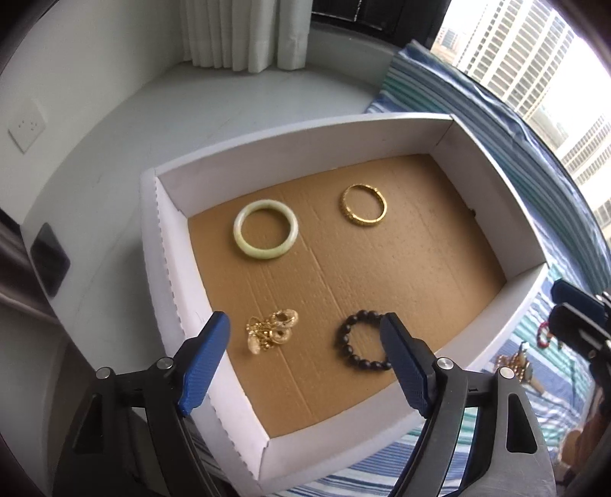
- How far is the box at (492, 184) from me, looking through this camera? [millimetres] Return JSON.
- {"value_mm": 268}
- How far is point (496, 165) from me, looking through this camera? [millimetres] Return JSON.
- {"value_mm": 256}
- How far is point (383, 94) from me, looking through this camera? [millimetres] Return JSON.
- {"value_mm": 413}
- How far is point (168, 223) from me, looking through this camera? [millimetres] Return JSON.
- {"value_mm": 189}
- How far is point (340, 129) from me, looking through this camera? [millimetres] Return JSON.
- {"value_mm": 243}
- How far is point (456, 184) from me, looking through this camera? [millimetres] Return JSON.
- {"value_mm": 339}
